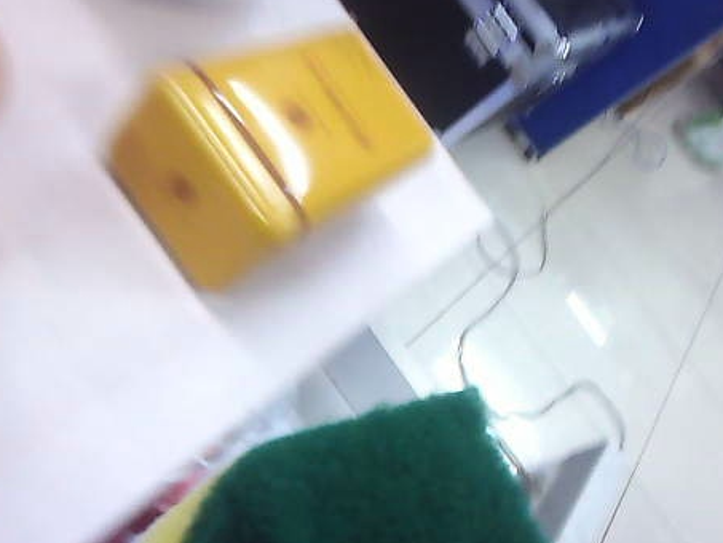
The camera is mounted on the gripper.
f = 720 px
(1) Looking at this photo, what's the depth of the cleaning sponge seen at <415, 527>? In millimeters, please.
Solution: 106 mm
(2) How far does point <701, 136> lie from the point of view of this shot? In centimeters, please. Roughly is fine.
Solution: 297 cm
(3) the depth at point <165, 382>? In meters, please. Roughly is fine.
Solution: 0.28 m
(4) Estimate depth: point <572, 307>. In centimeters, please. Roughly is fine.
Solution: 193 cm
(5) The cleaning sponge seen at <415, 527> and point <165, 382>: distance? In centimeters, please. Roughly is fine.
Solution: 19 cm
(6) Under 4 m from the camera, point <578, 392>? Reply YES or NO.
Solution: YES
